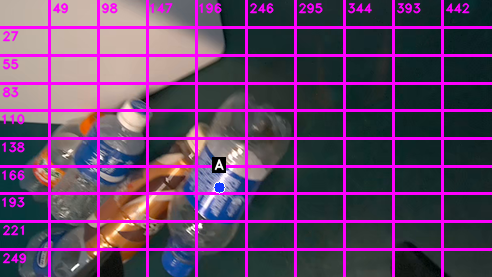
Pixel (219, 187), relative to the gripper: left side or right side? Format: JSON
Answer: {"value": "left"}
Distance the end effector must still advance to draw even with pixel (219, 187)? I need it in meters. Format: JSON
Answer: {"value_m": 0.099}
